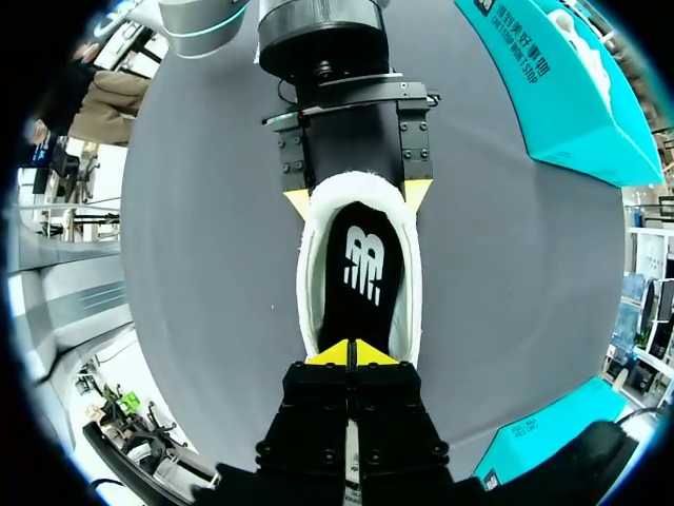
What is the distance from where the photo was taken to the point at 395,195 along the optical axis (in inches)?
3.79

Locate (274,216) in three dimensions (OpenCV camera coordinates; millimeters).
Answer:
(-79, -43, 208)

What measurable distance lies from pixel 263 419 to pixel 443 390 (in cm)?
25.2

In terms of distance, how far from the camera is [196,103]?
0.200 metres

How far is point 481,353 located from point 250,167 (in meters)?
0.333

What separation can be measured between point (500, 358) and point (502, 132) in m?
0.271

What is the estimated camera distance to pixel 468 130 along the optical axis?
0.185 metres

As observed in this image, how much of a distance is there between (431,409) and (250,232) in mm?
300

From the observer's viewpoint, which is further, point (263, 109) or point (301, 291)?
point (263, 109)

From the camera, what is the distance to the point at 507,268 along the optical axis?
19.8cm

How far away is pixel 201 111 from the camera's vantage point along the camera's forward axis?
20.1 centimetres

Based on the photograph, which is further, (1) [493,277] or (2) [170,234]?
(2) [170,234]

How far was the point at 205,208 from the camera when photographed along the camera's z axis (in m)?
0.213

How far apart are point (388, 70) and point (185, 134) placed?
282 mm

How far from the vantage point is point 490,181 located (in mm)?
189

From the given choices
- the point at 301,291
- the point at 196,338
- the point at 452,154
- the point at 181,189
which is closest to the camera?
the point at 301,291

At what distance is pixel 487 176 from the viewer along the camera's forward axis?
7.44 inches

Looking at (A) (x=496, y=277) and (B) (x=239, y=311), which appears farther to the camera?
(B) (x=239, y=311)

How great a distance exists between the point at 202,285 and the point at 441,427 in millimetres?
368

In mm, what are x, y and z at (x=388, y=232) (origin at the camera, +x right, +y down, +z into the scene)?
(24, -19, 155)

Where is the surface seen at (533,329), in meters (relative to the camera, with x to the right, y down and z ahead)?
(0.228, 0.089, 0.202)

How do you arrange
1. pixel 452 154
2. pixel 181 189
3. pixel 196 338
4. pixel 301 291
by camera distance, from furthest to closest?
1. pixel 196 338
2. pixel 181 189
3. pixel 452 154
4. pixel 301 291

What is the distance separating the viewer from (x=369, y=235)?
6.37 inches
